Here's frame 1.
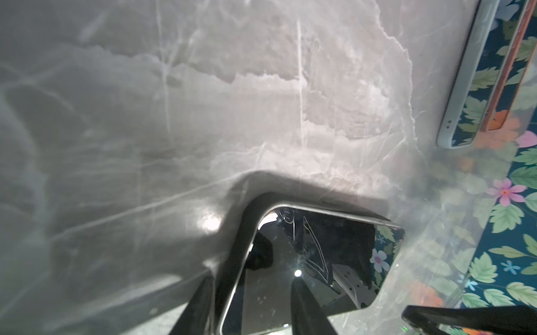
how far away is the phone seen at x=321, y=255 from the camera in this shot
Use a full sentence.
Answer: Looking through the camera, the phone seen at x=321, y=255 is about 11.9 centimeters away.
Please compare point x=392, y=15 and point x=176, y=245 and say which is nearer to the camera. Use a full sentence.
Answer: In the comparison between point x=392, y=15 and point x=176, y=245, the closer to the camera is point x=176, y=245.
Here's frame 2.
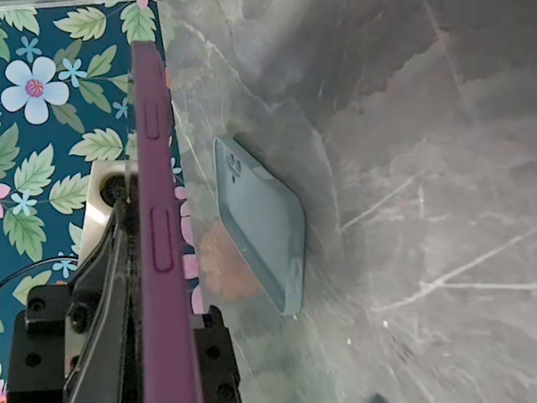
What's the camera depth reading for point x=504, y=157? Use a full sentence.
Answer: The distance between the lens and point x=504, y=157 is 17.0 centimeters.
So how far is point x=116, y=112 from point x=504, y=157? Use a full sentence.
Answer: The direct distance between point x=116, y=112 and point x=504, y=157 works out to 62.3 centimeters.
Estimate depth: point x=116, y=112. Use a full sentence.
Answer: The range from the camera to point x=116, y=112 is 71.6 centimeters.
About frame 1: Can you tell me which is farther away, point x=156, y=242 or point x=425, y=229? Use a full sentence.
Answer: Comparing how far point x=156, y=242 and point x=425, y=229 are from the camera, the farther is point x=425, y=229.
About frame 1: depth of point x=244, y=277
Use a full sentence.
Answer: Point x=244, y=277 appears at a camera distance of 9.3 centimeters.
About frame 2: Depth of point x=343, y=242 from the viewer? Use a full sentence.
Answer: The distance between the lens and point x=343, y=242 is 27.2 centimeters.
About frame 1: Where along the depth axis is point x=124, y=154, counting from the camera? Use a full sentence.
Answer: The depth of point x=124, y=154 is 6.2 centimeters.
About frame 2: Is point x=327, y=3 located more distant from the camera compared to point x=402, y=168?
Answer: Yes.
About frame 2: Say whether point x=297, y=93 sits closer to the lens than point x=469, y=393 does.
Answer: No.
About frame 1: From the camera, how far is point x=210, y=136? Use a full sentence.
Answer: Relative to the camera, point x=210, y=136 sits at a depth of 7.7 centimeters.
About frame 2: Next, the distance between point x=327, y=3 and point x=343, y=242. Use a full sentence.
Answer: A string stretched from point x=327, y=3 to point x=343, y=242 would measure 10.8 centimeters.
